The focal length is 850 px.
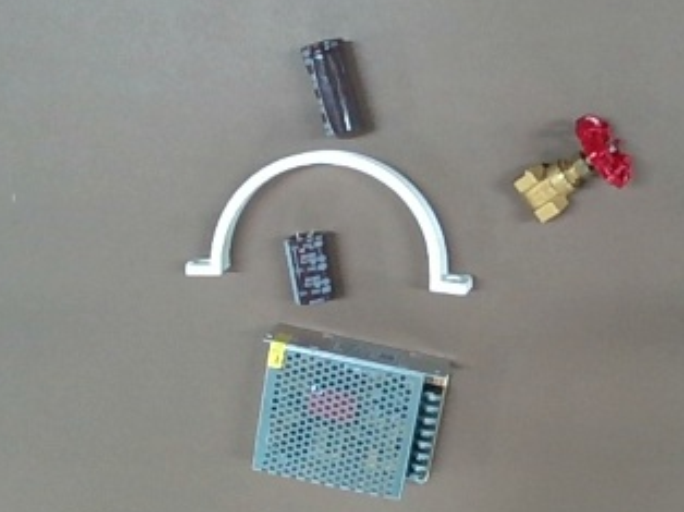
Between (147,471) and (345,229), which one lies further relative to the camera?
(147,471)

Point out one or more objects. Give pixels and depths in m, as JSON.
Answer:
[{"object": "smaller capacitor", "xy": [310, 262], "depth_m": 0.587}, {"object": "dark cylindrical capacitor", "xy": [334, 88], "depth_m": 0.560}]

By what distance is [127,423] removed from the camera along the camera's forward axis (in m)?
0.668

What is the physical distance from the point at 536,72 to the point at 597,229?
0.115m

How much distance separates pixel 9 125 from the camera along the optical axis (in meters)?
0.635

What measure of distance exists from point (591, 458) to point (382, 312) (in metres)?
0.187

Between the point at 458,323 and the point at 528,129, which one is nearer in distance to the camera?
the point at 528,129

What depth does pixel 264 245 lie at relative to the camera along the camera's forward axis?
2.025ft

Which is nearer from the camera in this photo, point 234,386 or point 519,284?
point 519,284

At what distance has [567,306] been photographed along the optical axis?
0.583 metres

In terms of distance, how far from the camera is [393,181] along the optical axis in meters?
0.565

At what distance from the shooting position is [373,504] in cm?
64.3

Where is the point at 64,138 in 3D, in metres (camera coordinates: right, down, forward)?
(-0.195, -0.084, 0.629)

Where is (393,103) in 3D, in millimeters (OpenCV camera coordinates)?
(36, -104, 577)

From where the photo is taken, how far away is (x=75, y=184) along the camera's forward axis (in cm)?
63.5

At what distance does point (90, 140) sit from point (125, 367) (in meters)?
0.169

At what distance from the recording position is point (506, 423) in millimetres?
609

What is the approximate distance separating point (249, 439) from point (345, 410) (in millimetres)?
95
